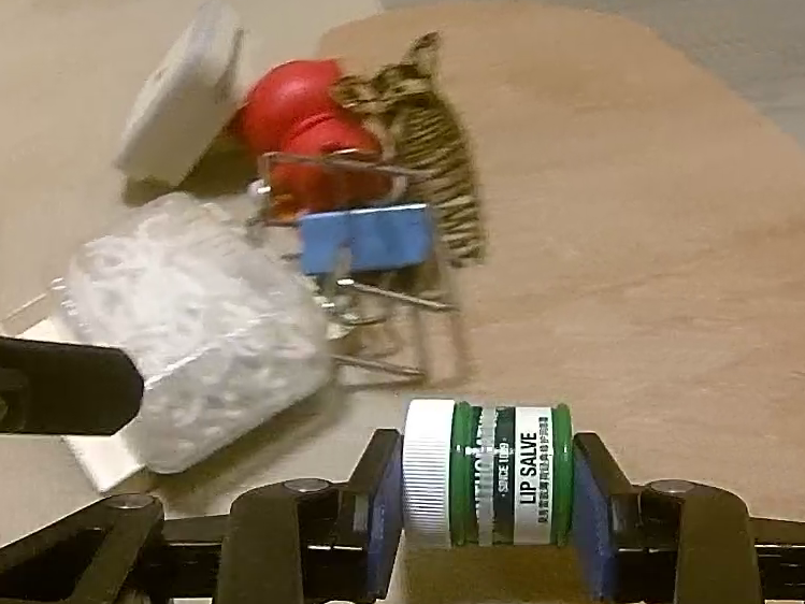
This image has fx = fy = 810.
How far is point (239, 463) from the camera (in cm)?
19.6
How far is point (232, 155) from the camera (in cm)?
30.7
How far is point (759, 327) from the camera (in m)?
0.232
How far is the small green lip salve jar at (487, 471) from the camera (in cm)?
13.4
